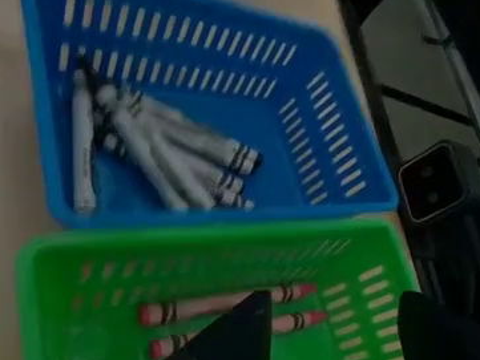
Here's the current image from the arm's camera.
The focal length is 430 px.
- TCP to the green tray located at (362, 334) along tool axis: 89 millimetres
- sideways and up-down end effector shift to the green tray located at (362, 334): right 21 millimetres / down 63 millimetres
